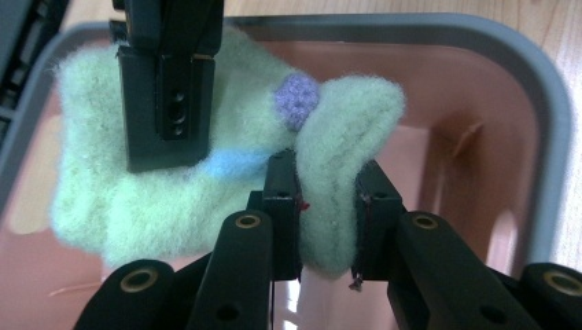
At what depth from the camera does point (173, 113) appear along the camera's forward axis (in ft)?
0.249

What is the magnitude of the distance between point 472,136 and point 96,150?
15.2 cm

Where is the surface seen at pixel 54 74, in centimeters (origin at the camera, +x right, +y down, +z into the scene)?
(-15.4, -5.9, 19.3)

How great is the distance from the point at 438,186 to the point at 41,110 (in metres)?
0.249

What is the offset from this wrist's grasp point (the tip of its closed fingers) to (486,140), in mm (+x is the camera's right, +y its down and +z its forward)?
(72, -17, 11)

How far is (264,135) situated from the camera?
9.4cm

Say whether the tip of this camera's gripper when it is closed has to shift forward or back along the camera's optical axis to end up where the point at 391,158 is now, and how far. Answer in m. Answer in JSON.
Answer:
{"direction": "forward", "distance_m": 0.060}

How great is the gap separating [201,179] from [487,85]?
10.4 centimetres

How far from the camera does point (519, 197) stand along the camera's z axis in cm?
8.6

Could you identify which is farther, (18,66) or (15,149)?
(18,66)

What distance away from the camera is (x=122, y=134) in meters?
0.093

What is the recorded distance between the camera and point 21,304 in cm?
19.1

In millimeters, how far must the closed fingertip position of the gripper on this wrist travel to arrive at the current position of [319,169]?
31

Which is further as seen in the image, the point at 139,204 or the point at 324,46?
the point at 324,46

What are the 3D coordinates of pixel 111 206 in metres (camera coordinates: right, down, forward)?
(-0.057, 0.013, 0.094)

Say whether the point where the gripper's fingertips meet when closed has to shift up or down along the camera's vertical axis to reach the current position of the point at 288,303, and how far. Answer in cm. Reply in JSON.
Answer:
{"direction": "down", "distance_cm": 7.7}

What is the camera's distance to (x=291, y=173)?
0.085 m

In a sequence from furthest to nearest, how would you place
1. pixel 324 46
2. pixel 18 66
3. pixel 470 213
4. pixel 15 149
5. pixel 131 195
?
1. pixel 18 66
2. pixel 15 149
3. pixel 470 213
4. pixel 324 46
5. pixel 131 195

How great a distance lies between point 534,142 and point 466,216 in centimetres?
7.6

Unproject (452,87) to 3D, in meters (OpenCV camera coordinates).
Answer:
(0.065, -0.031, 0.119)

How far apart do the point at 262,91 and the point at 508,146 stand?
0.087m

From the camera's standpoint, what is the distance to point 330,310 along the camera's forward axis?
0.168 m

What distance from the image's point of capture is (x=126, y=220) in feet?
0.309

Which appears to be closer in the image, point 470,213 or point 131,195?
point 131,195

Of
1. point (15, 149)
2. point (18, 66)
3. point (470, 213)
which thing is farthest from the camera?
point (18, 66)

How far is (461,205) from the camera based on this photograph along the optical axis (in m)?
0.150

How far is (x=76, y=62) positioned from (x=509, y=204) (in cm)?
13.6
